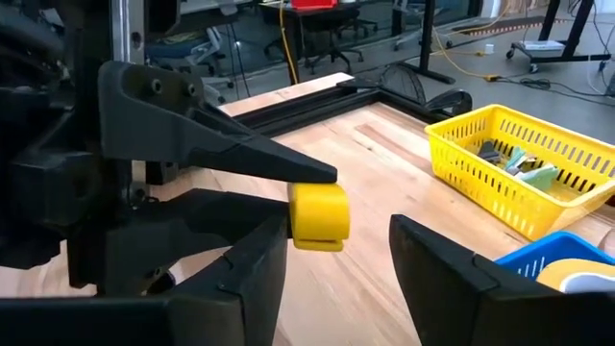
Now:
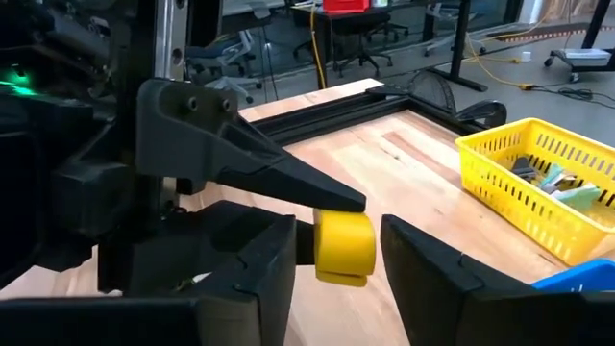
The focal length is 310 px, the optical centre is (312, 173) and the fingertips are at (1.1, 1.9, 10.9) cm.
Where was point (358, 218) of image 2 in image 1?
[331, 188]
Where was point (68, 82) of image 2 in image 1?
[18, 78]
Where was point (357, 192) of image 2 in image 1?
[328, 165]
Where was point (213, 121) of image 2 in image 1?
[180, 105]
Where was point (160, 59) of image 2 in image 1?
[119, 44]
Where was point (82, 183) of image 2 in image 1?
[44, 170]
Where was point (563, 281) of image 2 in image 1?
[526, 254]
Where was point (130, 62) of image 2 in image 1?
[86, 47]
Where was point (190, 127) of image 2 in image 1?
[156, 108]
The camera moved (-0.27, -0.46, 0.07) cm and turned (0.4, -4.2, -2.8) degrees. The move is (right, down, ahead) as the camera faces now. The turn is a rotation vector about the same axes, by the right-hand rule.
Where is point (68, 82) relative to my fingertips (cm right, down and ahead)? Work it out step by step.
Same point in image 1: (18, 78)
Lens distortion: small
Without the rotation = (18, 78) rotated by (-0.4, 4.2, 2.8) degrees = (63, 73)
Shift in y = 73 - 82 = -9 px, too small to triangulate
Depth by eye ~ 17.6 cm
Right of the camera ~ -14.0 cm
Down from the camera ~ -5.3 cm
From the fingertips = (right, down, depth) - fingertips = (-14.0, -5.3, 17.6) - (1.1, 1.9, 10.9) = (-15.1, -7.2, 6.7) cm
Between the fingers? no
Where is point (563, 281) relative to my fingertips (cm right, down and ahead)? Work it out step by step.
Same point in image 1: (526, 254)
Lens distortion: small
Without the rotation = (526, 254) rotated by (-0.4, 4.2, 2.8) degrees = (557, 272)
Shift in y = 272 - 281 = -9 px, too small to triangulate
Depth by eye ~ 18.1 cm
Right of the camera ~ 14.9 cm
Down from the camera ~ 6.3 cm
From the fingertips = (right, down, depth) - fingertips = (14.9, 6.3, 18.1) - (1.1, 1.9, 10.9) = (13.8, 4.4, 7.2) cm
Between the fingers? no
